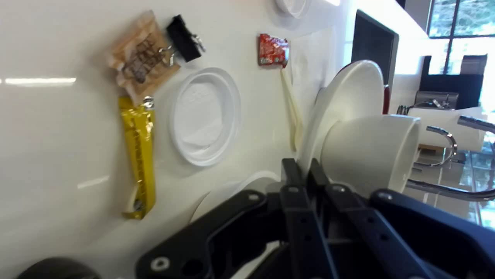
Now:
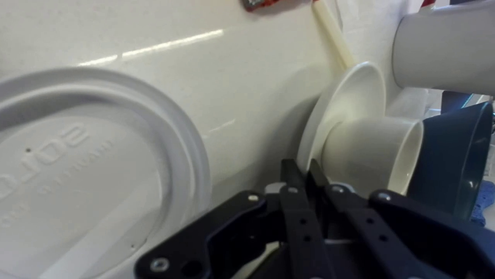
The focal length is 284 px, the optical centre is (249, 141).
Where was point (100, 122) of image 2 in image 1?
[211, 91]
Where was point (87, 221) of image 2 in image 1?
[199, 126]
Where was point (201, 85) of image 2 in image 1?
[238, 89]
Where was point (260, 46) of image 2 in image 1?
[260, 81]
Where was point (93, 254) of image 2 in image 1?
[197, 140]
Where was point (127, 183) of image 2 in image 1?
[211, 117]
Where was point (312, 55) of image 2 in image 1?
[278, 92]
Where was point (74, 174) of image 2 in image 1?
[201, 106]
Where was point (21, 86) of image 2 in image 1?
[206, 71]
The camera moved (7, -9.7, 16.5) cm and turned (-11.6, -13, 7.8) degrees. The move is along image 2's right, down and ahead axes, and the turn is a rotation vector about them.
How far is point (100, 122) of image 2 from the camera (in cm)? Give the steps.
Same point in image 1: (211, 91)
Lens distortion: small
With the camera's turn undone = (211, 91) rotated by (11.6, 13, -7.8) degrees = (265, 31)
Parallax in x = 265 - 100 = 165 px
Pixels from centre = 265 - 249 = 16 px
Depth = (focal length * move right - pixels from centre * move ahead) / parallax = (284 * 7 - 16 * 16.5) / 165 = (1988 - 264) / 165 = 1724 / 165 = 10.4 cm
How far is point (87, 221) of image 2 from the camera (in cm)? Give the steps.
Same point in image 1: (199, 126)
Lens distortion: small
With the camera's turn undone = (199, 126) rotated by (11.6, 13, -7.8) degrees = (258, 70)
Parallax in x = 258 - 87 = 171 px
Pixels from centre = 258 - 249 = 9 px
Depth = (focal length * move right - pixels from centre * move ahead) / parallax = (284 * 7 - 9 * 16.5) / 171 = (1988 - 148.5) / 171 = 1839.5 / 171 = 10.8 cm
